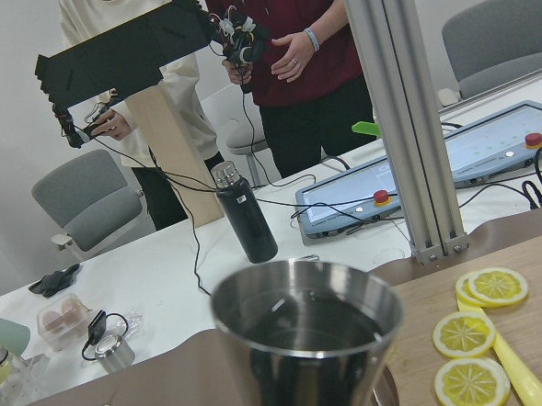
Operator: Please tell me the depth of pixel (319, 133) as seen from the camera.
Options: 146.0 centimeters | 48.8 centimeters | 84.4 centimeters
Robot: 146.0 centimeters
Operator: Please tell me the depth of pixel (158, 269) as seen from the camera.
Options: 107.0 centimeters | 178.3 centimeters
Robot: 107.0 centimeters
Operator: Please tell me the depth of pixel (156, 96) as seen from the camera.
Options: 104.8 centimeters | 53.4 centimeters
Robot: 104.8 centimeters
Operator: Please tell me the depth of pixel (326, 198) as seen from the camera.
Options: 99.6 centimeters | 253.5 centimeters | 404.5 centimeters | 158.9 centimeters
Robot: 99.6 centimeters
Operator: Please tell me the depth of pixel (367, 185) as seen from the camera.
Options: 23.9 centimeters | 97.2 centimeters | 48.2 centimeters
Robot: 97.2 centimeters
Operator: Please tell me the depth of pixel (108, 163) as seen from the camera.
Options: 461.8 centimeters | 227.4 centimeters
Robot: 227.4 centimeters
